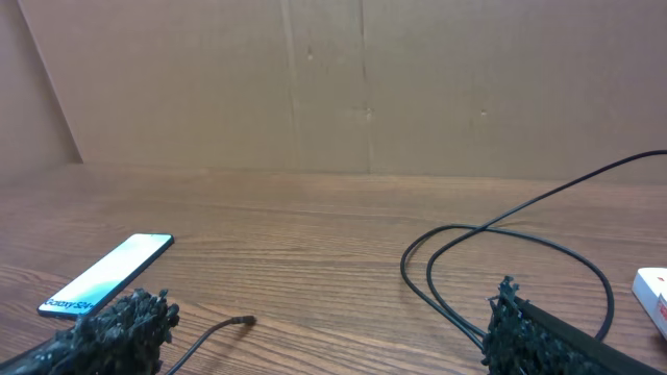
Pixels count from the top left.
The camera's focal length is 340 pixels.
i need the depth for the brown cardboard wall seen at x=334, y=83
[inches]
24.3
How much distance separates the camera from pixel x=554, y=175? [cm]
55.5
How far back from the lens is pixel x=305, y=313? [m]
0.350
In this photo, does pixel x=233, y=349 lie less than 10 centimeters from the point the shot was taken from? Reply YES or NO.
NO
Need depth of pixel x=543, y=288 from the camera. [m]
0.344
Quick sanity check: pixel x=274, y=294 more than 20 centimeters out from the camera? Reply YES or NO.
YES
